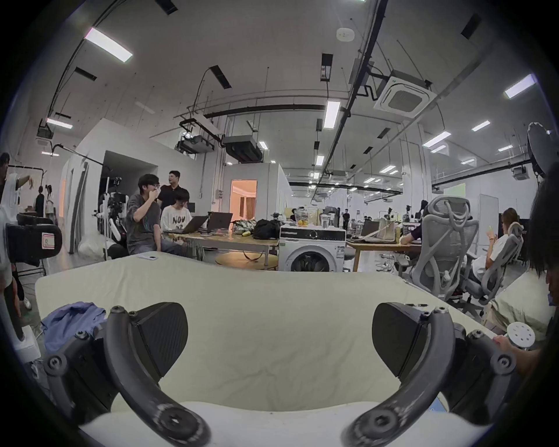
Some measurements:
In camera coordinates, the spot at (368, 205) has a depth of 7468 mm.
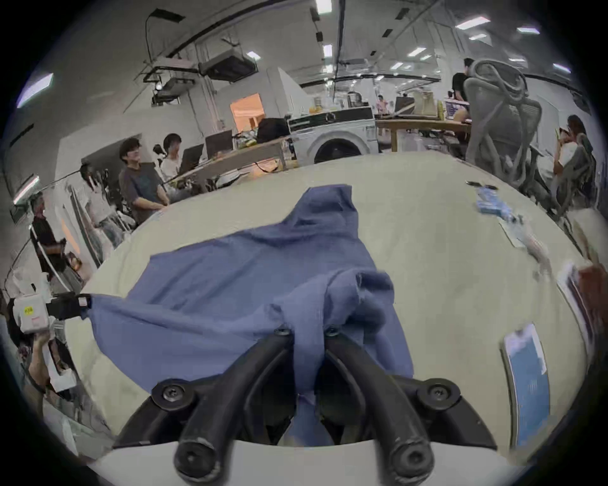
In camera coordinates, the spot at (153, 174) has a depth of 1269 mm.
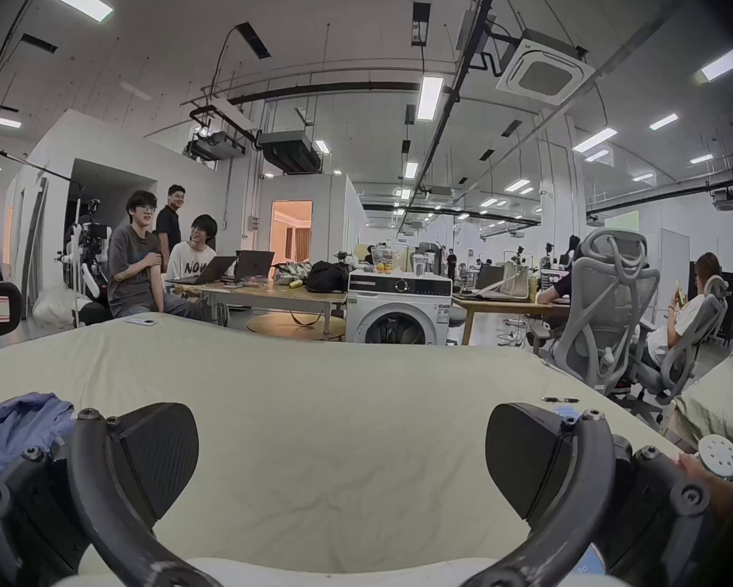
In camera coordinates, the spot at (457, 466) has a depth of 394 mm.
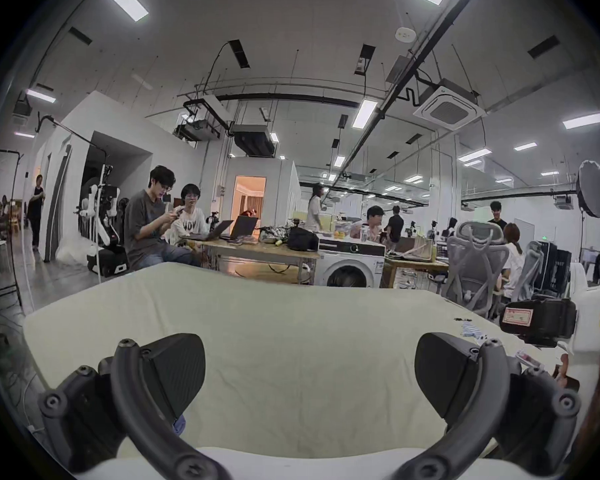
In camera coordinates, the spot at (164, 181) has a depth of 1274 mm.
